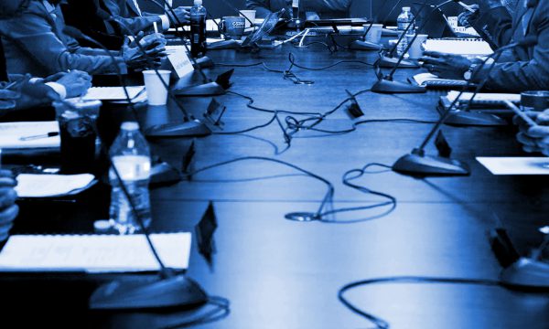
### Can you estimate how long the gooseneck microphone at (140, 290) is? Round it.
0.4 meters.

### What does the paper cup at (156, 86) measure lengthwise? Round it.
0.1 meters.

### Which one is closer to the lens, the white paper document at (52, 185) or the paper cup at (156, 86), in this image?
The white paper document.

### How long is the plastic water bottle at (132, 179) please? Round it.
0.2 meters.

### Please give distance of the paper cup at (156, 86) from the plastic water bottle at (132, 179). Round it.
1.0 meters.

